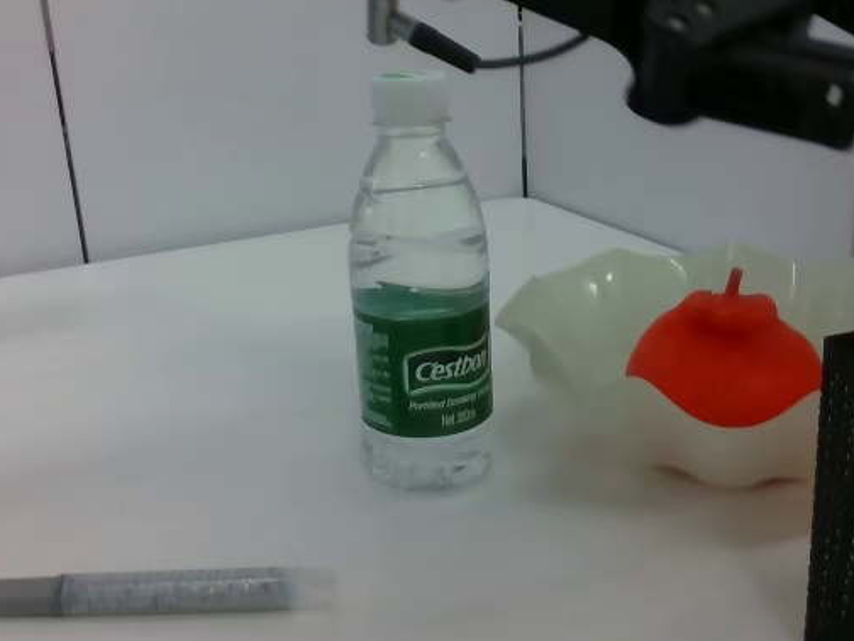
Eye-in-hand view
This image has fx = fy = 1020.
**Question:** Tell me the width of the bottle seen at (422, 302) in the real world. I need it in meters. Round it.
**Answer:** 0.06m.

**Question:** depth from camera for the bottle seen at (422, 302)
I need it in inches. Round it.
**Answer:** 16in.

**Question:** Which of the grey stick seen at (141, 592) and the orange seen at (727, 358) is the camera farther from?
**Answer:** The orange.

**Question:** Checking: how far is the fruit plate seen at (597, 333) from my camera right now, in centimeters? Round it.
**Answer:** 55cm.

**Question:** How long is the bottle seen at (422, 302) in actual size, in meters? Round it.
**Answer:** 0.18m.

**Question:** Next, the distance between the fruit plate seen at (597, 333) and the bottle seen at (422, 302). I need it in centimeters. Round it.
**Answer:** 16cm.

